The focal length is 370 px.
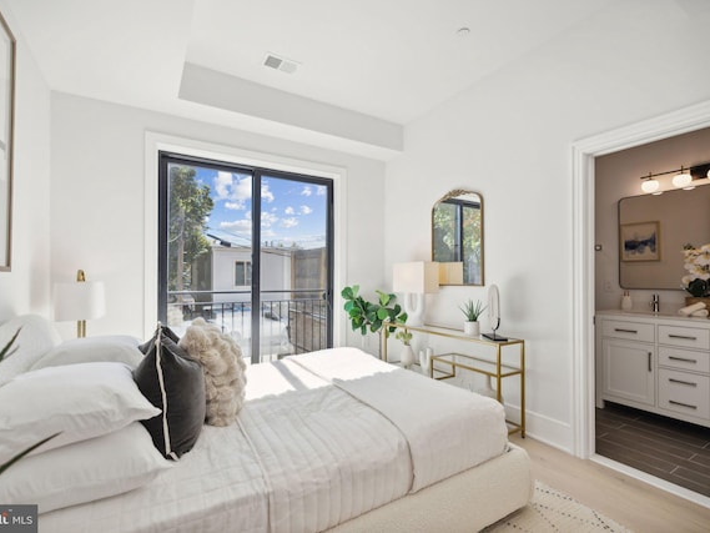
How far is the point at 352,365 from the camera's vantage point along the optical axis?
2.48 meters

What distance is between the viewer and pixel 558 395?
2.60 meters

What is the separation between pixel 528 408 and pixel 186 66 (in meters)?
3.69

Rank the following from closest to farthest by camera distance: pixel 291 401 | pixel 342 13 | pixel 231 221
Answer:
pixel 291 401 < pixel 342 13 < pixel 231 221

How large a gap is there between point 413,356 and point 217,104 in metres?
2.79

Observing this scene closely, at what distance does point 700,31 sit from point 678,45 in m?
0.10

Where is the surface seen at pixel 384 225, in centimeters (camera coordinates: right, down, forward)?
(35, -48, 432)

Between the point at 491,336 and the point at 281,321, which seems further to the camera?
the point at 281,321

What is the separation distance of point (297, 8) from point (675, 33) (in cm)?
218

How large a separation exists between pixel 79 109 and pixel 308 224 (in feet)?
6.99

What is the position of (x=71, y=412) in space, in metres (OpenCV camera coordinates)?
(-0.80, 0.41, 1.03)

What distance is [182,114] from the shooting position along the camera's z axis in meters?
3.07

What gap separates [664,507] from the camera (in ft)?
6.35

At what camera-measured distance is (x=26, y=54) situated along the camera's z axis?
2.05 meters

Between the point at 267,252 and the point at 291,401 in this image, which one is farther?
the point at 267,252

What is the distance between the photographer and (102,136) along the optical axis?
280cm

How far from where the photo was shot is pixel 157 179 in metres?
3.06

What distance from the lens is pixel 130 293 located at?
2893 millimetres

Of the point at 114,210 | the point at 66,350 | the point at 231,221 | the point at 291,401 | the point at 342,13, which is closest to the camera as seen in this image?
the point at 66,350

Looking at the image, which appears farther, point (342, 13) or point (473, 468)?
point (342, 13)

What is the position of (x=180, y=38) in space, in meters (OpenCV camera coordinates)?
(-0.99, -1.30, 2.09)

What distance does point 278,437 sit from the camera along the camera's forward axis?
148 centimetres

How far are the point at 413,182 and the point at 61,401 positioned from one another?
348 cm
